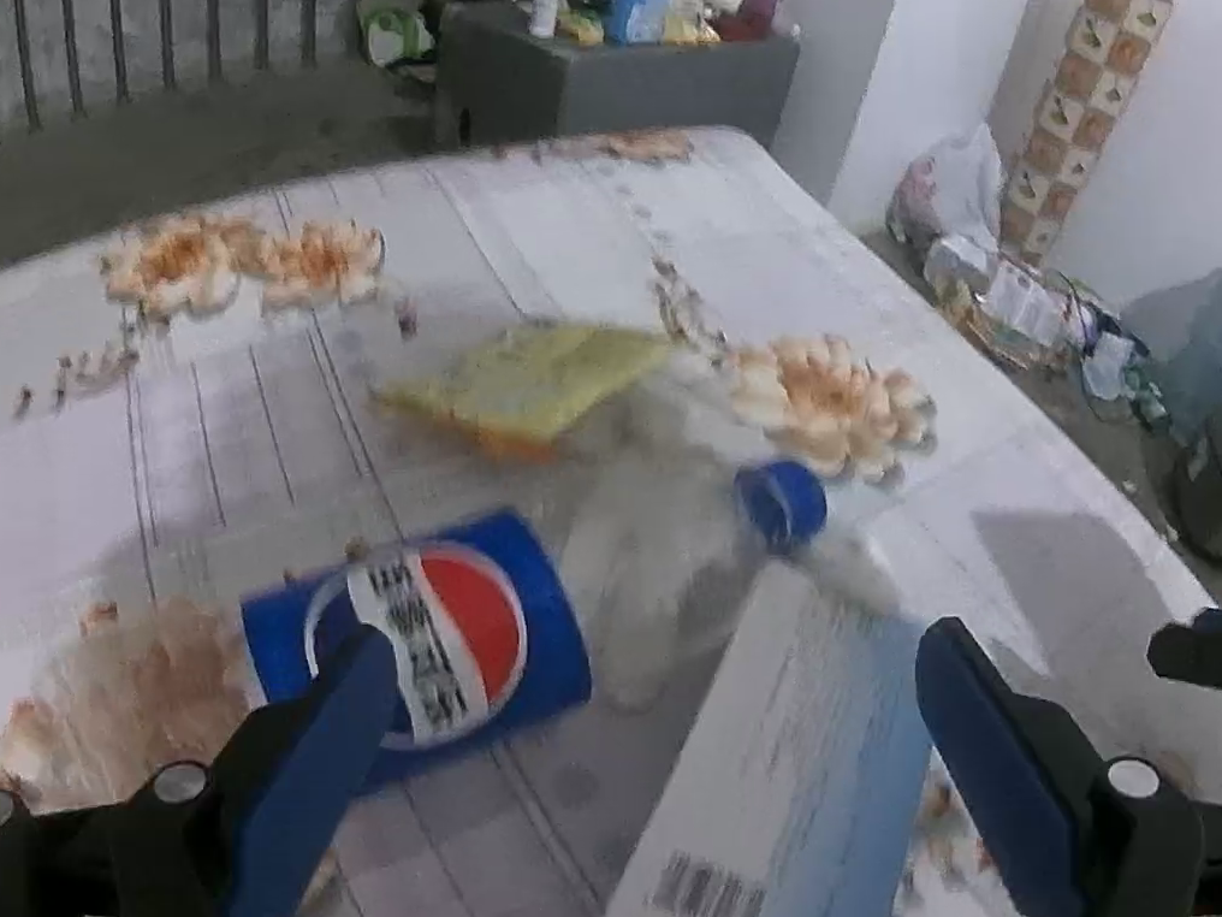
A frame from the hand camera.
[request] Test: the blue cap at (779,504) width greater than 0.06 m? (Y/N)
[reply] N.
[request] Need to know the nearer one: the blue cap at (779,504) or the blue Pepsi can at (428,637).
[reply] blue Pepsi can
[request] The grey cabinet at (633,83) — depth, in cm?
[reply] 102.5
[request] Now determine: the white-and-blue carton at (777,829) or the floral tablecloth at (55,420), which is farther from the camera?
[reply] floral tablecloth
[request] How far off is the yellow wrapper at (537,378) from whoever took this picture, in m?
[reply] 0.267
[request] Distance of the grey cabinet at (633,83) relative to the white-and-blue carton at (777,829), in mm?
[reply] 1064
